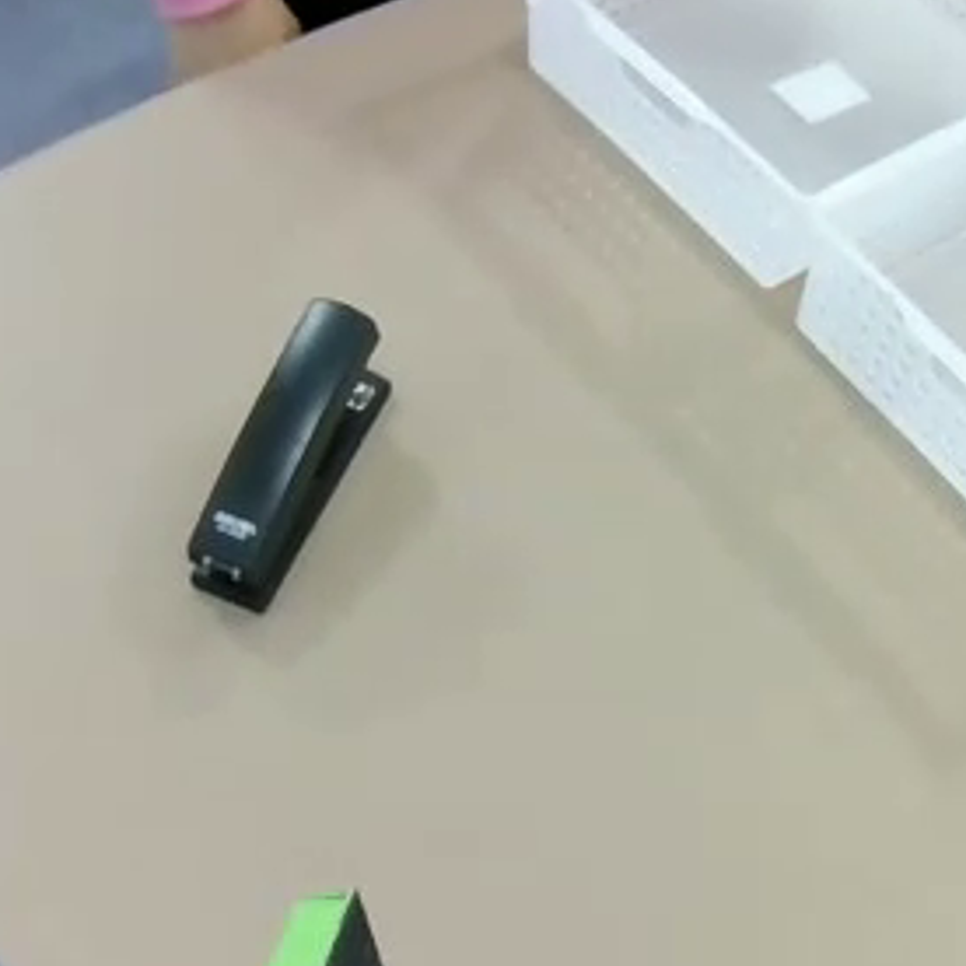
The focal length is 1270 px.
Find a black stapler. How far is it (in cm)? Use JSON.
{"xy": [306, 425], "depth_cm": 46.5}
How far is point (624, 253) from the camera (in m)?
0.597
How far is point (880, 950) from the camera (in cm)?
45.0
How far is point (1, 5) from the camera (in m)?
1.929
